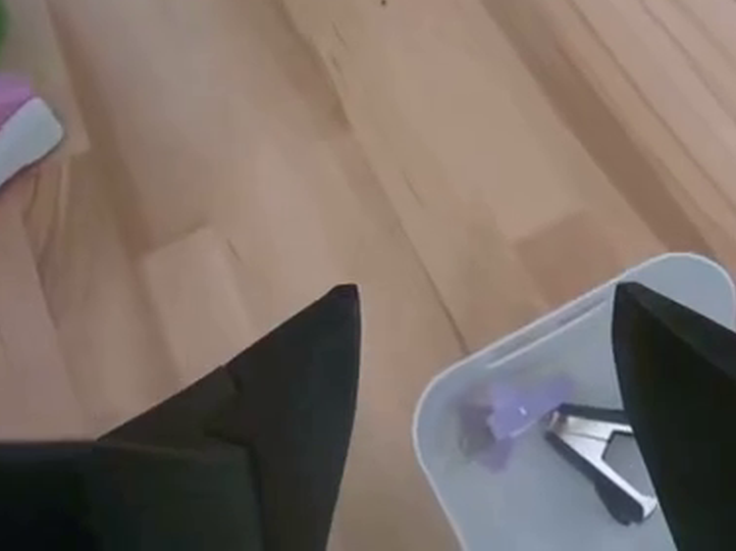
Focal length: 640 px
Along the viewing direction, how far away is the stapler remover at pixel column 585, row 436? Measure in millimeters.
288
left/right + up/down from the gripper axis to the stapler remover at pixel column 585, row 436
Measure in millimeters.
right: 58; down: 145
